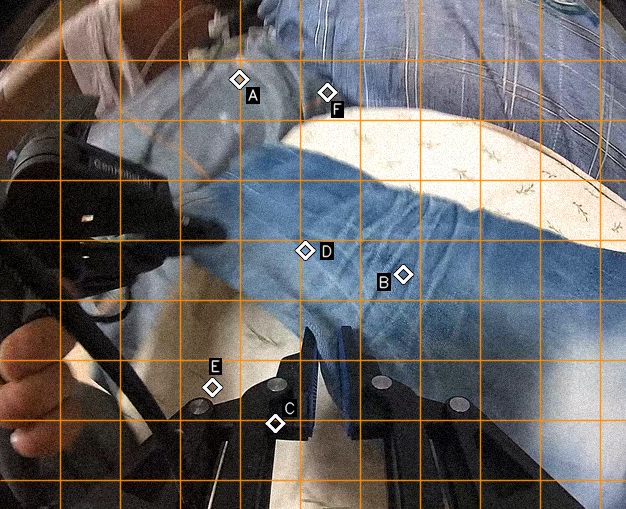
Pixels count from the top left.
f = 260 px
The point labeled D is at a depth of 18.6 centimetres.
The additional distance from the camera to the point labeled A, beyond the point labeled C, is 31.6 centimetres.
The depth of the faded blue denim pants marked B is 16.2 centimetres.
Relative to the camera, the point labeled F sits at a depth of 39.4 centimetres.
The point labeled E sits 16.1 centimetres from the camera.
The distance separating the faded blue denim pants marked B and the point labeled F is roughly 38.7 centimetres.
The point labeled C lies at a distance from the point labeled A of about 51.7 centimetres.
